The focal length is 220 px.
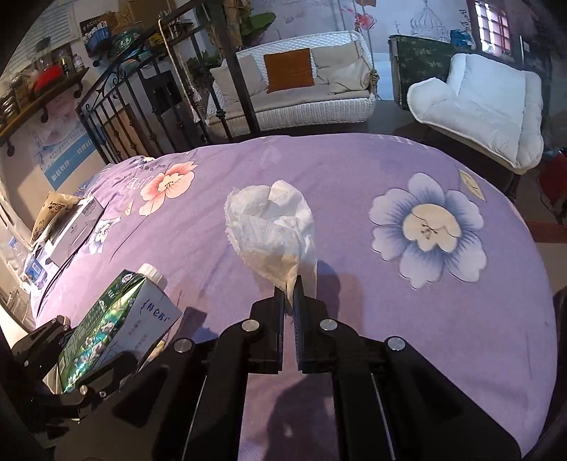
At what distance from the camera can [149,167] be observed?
50.1 centimetres

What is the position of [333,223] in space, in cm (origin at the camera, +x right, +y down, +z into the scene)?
(4.9, -0.7, 23.1)

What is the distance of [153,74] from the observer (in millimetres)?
1021

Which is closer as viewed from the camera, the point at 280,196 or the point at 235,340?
the point at 235,340

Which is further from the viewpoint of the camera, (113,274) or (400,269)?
(113,274)

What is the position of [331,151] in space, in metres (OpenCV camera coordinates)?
(0.062, -0.111, 0.293)

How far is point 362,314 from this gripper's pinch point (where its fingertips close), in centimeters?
8.1

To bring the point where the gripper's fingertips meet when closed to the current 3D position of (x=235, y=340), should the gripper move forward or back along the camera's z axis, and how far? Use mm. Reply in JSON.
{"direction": "back", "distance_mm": 60}

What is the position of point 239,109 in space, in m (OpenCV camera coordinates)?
(-0.319, -0.804, 1.275)

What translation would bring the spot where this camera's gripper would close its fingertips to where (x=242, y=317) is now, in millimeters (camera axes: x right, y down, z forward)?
(-43, 44, 57)

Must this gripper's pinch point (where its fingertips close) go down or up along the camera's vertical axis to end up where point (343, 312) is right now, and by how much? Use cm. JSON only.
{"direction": "down", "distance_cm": 3.4}

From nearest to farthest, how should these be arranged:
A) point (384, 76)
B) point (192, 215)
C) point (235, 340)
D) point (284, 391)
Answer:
1. point (235, 340)
2. point (284, 391)
3. point (192, 215)
4. point (384, 76)

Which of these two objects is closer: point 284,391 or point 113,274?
point 284,391

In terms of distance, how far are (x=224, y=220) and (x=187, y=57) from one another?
2504mm

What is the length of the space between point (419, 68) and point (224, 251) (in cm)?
204.9

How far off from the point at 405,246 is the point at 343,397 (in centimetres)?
17.8

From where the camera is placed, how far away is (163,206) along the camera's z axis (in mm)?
336

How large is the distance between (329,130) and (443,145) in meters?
0.746

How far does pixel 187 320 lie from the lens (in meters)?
0.194

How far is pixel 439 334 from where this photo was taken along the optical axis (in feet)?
0.433

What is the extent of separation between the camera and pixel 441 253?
171 mm

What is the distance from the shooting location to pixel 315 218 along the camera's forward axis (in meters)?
0.240

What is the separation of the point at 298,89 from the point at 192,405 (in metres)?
1.569

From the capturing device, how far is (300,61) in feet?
4.091

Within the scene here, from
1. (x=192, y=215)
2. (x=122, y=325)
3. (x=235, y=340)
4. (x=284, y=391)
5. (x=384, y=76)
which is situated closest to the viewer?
(x=235, y=340)

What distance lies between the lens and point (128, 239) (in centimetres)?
30.7

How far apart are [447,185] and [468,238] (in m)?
0.074
